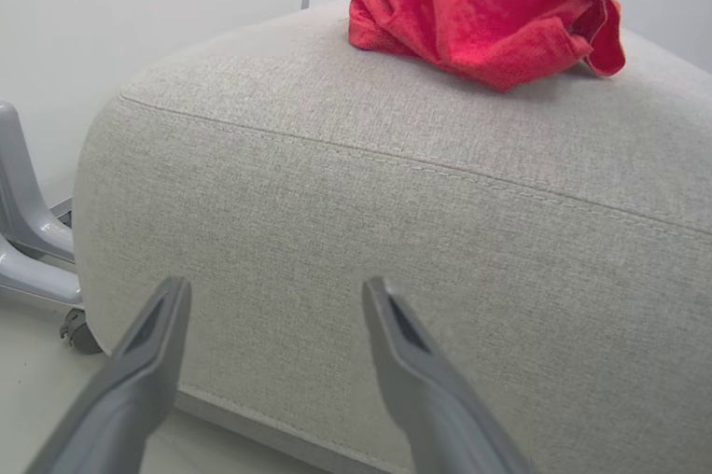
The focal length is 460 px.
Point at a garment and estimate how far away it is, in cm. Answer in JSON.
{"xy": [492, 5], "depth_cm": 25.7}
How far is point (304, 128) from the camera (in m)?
0.263
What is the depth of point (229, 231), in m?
0.275
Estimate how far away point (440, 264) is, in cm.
24.0
